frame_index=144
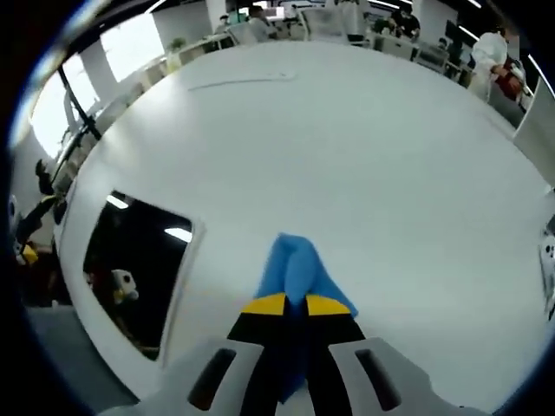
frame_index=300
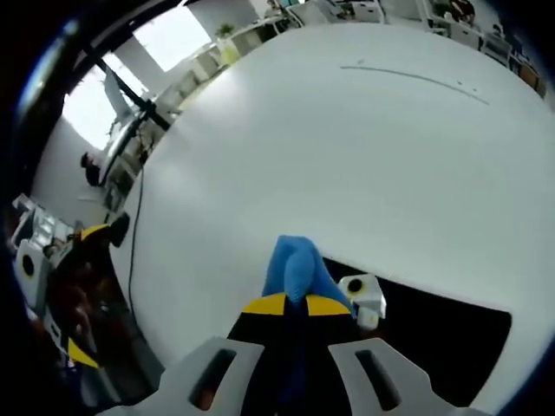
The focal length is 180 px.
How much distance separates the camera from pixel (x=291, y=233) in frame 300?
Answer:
16.1 cm
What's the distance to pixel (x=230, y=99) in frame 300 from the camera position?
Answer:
33.4 cm
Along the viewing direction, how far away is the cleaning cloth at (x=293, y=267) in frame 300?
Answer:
11.5 cm
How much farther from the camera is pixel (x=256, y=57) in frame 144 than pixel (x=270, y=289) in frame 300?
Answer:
32.5 cm
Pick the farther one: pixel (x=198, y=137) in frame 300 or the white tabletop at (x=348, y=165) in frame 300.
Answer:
Pixel (x=198, y=137) in frame 300
